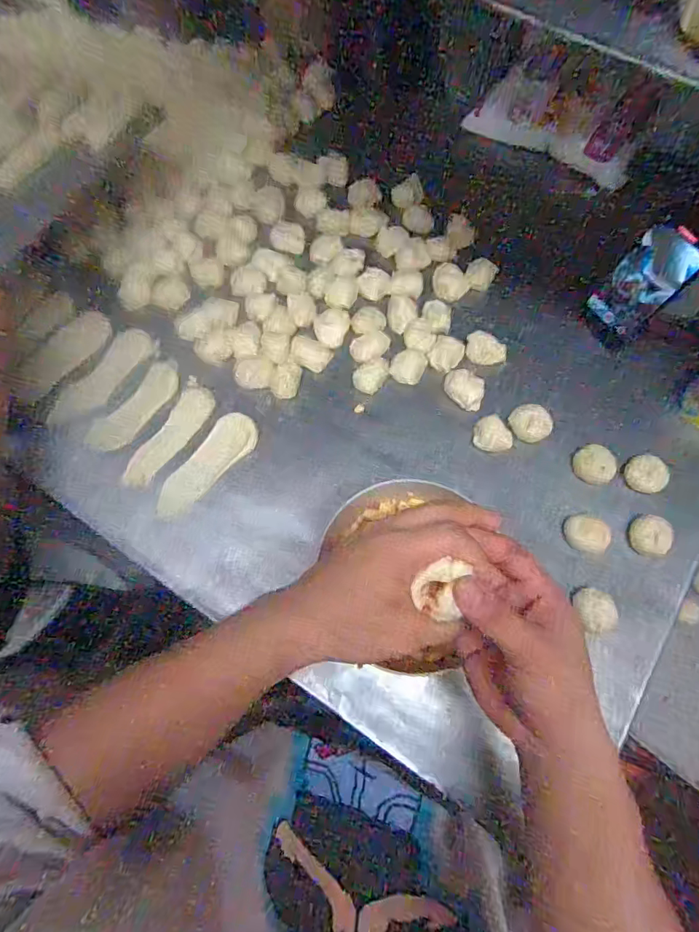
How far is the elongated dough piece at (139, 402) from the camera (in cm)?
58.6
